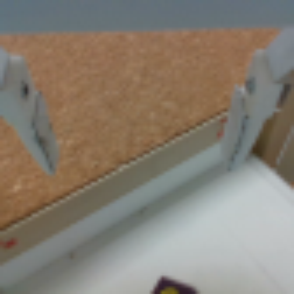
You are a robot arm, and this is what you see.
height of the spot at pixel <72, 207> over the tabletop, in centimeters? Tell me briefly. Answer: It's 8.2 centimeters up.
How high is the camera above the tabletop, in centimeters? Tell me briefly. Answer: The camera is at 31.6 centimeters.
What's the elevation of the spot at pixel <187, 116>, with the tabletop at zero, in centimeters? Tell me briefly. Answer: It's 9.6 centimeters up.
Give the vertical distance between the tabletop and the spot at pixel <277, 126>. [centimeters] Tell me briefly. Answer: It's 4.1 centimeters up.
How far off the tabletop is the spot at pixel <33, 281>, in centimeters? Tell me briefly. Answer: Its height is 0.0 centimeters.
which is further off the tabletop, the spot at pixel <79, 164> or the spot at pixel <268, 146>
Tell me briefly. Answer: The spot at pixel <79, 164> is higher.
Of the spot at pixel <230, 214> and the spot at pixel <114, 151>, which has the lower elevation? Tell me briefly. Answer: It's the spot at pixel <230, 214>.
